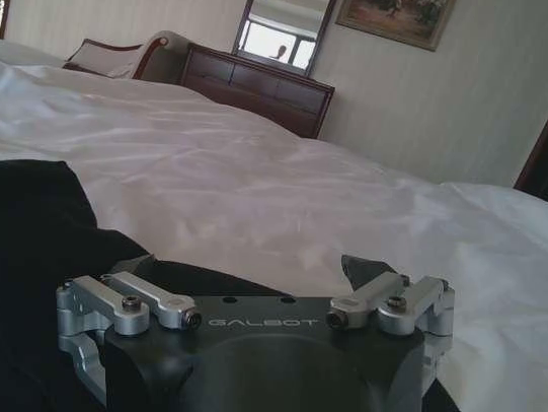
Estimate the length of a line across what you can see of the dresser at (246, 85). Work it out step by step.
True size: about 111.0 cm
Opposite edges: (186, 64), (324, 114)
Size in the image = sqrt((324 - 186)^2 + (114 - 64)^2) = 147 px
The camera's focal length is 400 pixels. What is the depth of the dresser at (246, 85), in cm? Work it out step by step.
Distance from the camera = focal length * true size / size in the image = 400 * 111.0 / 147 = 302.0 cm
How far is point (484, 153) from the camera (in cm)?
308.8
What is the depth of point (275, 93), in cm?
293.0
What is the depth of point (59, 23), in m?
3.735
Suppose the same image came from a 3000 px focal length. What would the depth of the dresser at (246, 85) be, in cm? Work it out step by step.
Distance from the camera = focal length * true size / size in the image = 3000 * 111.0 / 147 = 2265.3 cm
